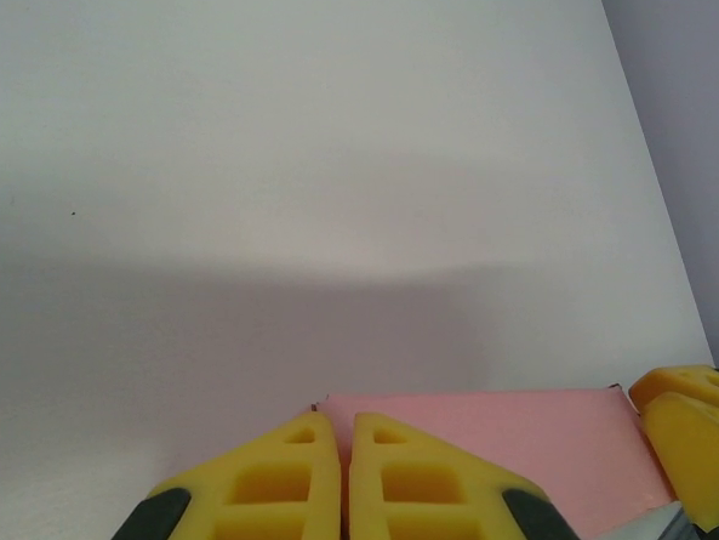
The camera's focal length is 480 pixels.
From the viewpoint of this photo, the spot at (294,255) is 209 mm away.
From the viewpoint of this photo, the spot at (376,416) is 89 mm away.
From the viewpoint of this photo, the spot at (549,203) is 379 mm away.
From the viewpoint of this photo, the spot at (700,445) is 159 mm away.
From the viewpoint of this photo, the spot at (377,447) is 76 mm away.
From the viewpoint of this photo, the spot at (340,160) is 240 mm away.
